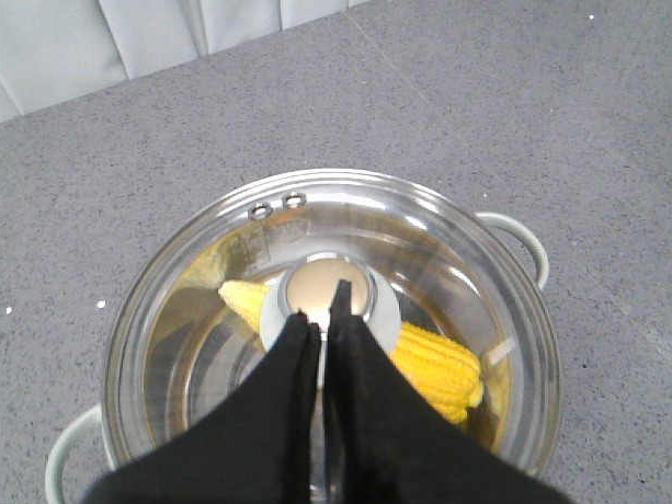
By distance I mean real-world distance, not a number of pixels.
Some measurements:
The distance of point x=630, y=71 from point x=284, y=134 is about 40.7cm.
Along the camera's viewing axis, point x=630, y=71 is 62.0cm out.
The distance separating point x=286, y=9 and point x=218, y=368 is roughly 45.1cm.
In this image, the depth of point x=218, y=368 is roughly 37.9cm.
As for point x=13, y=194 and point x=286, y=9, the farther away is point x=286, y=9.
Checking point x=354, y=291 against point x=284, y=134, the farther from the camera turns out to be point x=284, y=134.
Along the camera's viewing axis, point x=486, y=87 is 60.6cm out.
